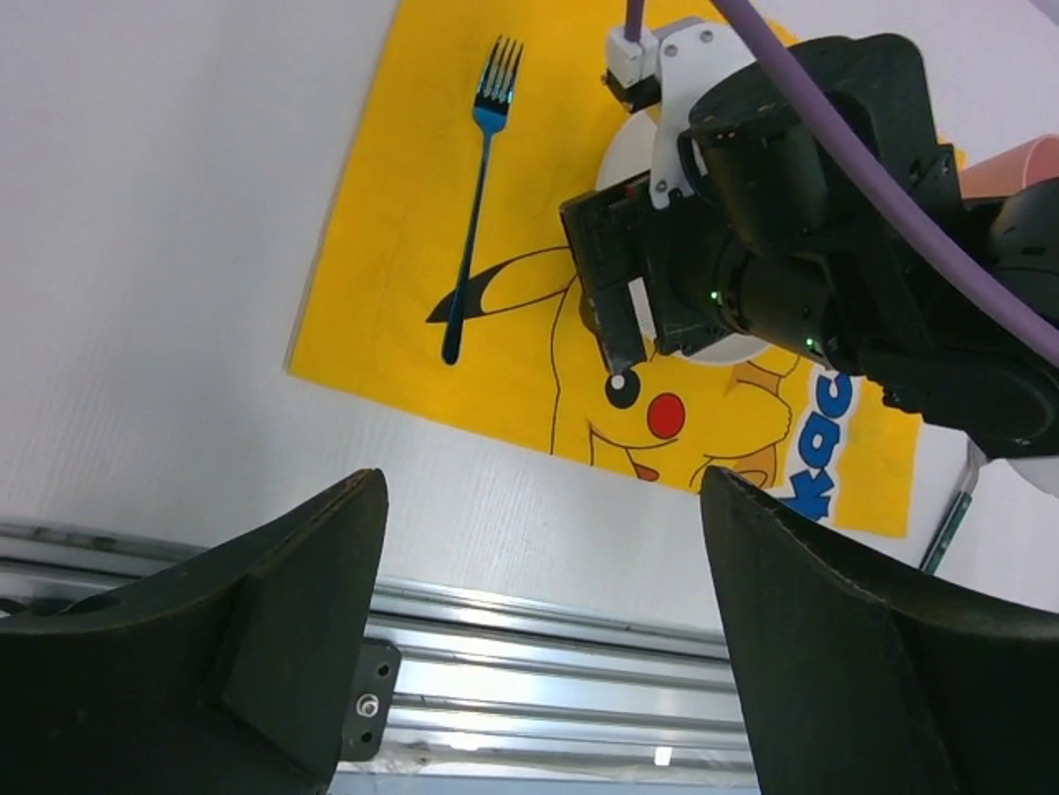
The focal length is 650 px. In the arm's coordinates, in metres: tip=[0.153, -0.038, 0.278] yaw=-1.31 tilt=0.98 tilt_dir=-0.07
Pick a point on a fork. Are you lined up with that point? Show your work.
Fork: pixel (493, 95)
Where the gripper would land if lowered straight down: (355, 444)
Offset right in the image ~ 0.086 m
Offset up in the image ~ 0.230 m
Image right, in the arm's axes = (cos(yaw), sin(yaw)) = (cos(-1.31), sin(-1.31)) = (0.258, -0.966)
Image up, in the arm's axes = (-sin(yaw), cos(yaw)) = (0.966, 0.258)
Move = offset right * image right + offset up * image up = 0.086 * (0.258, -0.966) + 0.230 * (0.966, 0.258) = (0.244, -0.024) m
Goal = tip + move = (0.153, -0.038) + (0.244, -0.024) = (0.397, -0.062) m
Length of the move = sqrt(0.244**2 + (-0.024)**2) = 0.245 m
Lined up (within 0.02 m)? 0.245 >= 0.02, so no
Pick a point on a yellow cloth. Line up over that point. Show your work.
Yellow cloth: pixel (527, 381)
Where the gripper would land if lowered straight down: (355, 444)
Offset right in the image ~ 0.113 m
Offset up in the image ~ 0.040 m
Image right, in the arm's axes = (cos(yaw), sin(yaw)) = (cos(-1.31), sin(-1.31)) = (0.258, -0.966)
Image up, in the arm's axes = (-sin(yaw), cos(yaw)) = (0.966, 0.258)
Move = offset right * image right + offset up * image up = 0.113 * (0.258, -0.966) + 0.040 * (0.966, 0.258) = (0.068, -0.099) m
Goal = tip + move = (0.153, -0.038) + (0.068, -0.099) = (0.221, -0.137) m
Length of the move = sqrt(0.068**2 + (-0.099)**2) = 0.120 m
Lined up already (within 0.02 m)? 0.120 >= 0.02, so no
